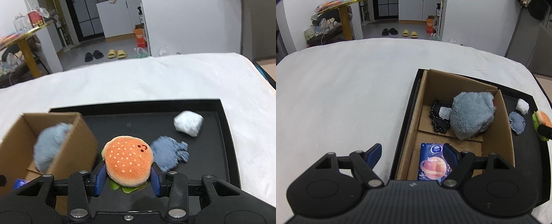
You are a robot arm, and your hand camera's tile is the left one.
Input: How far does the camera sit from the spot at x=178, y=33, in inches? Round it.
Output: 49 inches
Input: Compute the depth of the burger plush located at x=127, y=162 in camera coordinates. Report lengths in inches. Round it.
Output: 5 inches
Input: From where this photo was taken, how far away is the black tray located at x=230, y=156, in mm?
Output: 206 millimeters
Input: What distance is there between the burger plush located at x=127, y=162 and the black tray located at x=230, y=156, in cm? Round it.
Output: 16 centimeters
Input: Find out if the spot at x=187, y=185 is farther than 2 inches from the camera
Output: yes
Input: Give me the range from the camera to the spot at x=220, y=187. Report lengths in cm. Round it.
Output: 8 centimeters
